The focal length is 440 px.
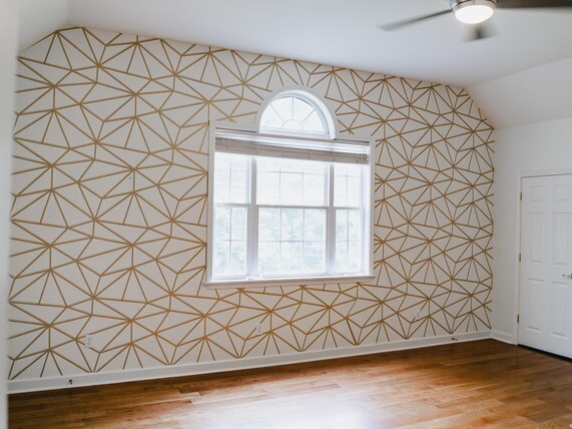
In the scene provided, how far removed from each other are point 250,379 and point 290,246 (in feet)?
4.61

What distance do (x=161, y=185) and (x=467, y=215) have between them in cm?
385

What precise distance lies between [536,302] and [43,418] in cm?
528

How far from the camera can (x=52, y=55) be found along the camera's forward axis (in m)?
3.71

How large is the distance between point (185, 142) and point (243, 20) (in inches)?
47.9

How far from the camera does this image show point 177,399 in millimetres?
3574

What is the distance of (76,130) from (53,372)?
2077mm

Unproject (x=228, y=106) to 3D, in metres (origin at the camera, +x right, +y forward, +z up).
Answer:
(-0.57, 4.36, 1.07)

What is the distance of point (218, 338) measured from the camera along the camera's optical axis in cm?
428

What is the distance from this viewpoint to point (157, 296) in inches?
159

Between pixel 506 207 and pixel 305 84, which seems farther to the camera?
pixel 506 207

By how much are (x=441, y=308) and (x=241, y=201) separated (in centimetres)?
288

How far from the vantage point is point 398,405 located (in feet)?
11.8

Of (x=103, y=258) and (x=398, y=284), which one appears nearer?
(x=103, y=258)

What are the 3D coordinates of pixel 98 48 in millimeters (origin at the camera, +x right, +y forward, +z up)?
(-1666, 3870, 1474)

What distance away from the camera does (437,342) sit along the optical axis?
5.45m

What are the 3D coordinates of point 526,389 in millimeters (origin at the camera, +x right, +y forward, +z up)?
(2175, 4055, -1583)

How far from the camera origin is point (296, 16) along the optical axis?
3.57 metres

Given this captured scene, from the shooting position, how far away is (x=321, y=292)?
4771 millimetres

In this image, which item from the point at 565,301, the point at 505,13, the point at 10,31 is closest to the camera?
the point at 10,31

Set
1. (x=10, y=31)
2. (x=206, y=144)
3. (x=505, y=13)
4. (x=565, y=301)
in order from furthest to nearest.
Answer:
(x=565, y=301) > (x=206, y=144) > (x=505, y=13) > (x=10, y=31)

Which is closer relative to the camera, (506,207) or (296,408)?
(296,408)

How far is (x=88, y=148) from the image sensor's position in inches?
150
